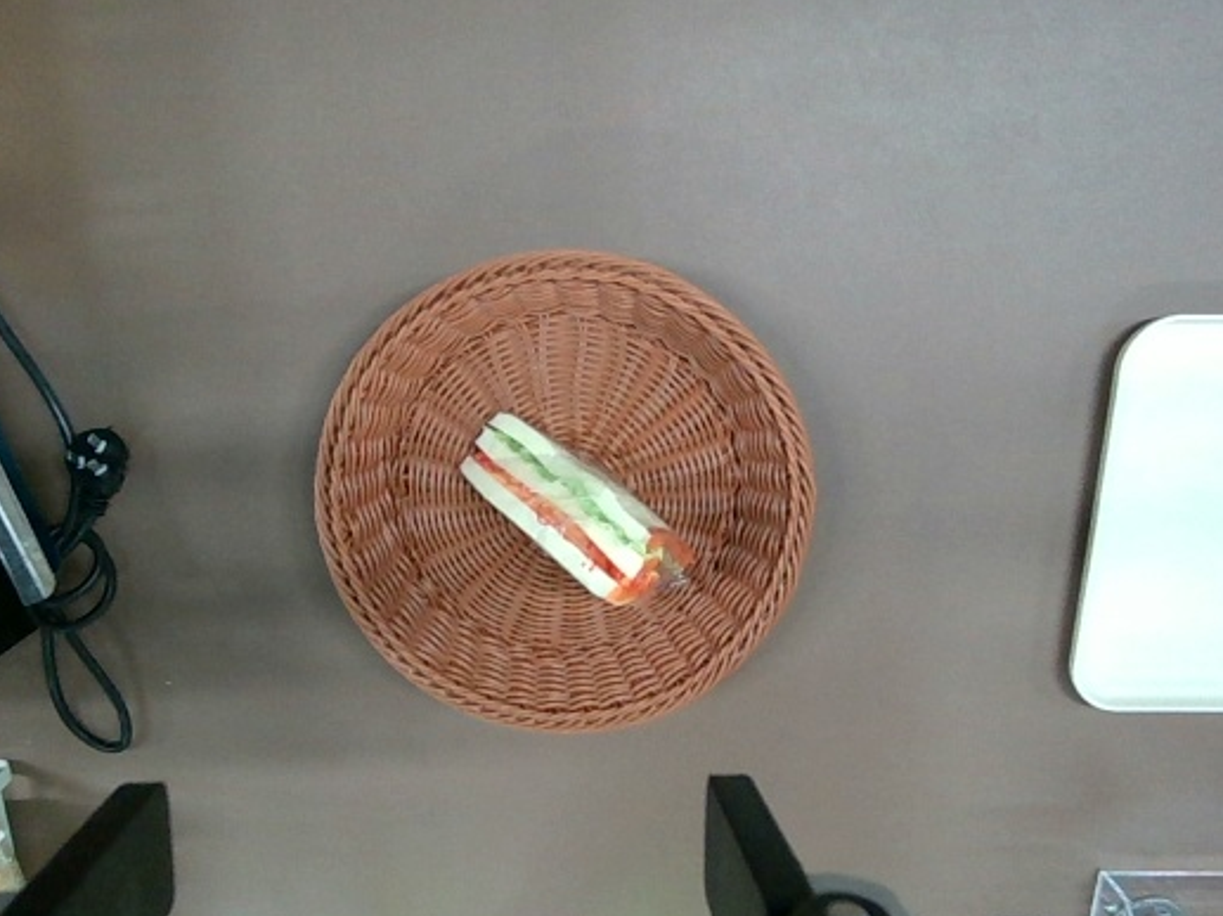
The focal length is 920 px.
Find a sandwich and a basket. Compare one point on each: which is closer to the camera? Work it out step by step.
Sandwich: pixel (573, 507), depth ≈ 50.2 cm
Basket: pixel (386, 592), depth ≈ 57.6 cm
Depths: 50.2 < 57.6
Answer: sandwich
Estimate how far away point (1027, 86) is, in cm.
53.0
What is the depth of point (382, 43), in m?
0.532
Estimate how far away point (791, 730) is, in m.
0.639
